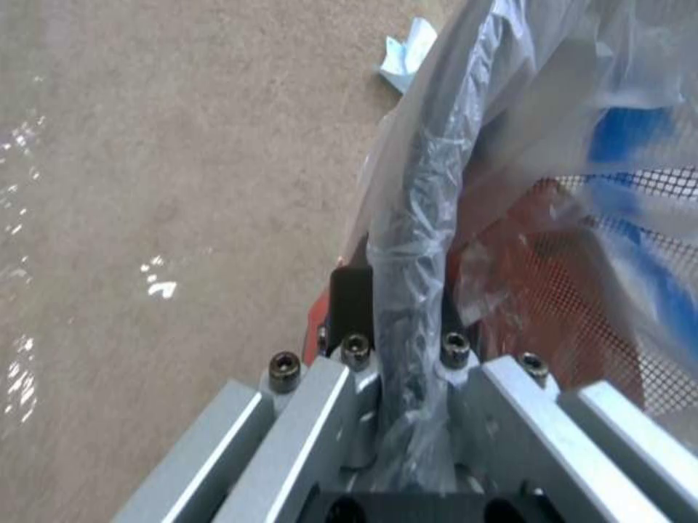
Give an estimate of the distance between the surface at [182, 221] and the surface at [34, 59]. In cm, please. 23.7 centimetres
How big is the depth gap between the surface at [338, 195] and the surface at [661, 362], in cm? 31.5 centimetres
Compute the depth of the surface at [144, 147] in camera coordinates. In cm, please. 44.1 centimetres
Which is nearer to the camera, would you say: the surface at [34, 59] or the surface at [507, 244]? the surface at [507, 244]
What's the z-distance of the surface at [330, 56] from the camera, in cm? 55.7 centimetres
Estimate how far from the lens the surface at [182, 221] is. In cm, please. 43.0 centimetres
